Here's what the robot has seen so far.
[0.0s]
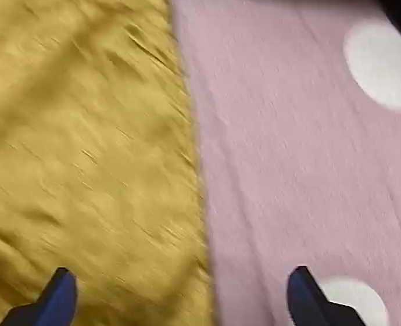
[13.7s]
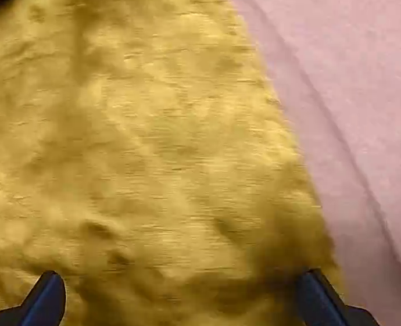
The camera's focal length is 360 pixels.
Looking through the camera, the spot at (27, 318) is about 0.084 m away.
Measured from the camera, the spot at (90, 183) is 0.171 m away.
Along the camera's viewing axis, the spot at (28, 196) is 0.178 m out.
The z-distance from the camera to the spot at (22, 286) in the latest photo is 0.170 m.
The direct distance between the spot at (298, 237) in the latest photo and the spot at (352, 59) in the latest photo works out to 0.094 m.
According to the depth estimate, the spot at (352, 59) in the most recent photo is 0.170 m from the camera.
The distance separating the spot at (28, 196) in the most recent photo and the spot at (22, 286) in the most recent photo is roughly 0.049 m.
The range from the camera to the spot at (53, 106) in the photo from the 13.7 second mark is 0.185 m.
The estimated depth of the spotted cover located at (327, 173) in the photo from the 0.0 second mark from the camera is 0.231 m.
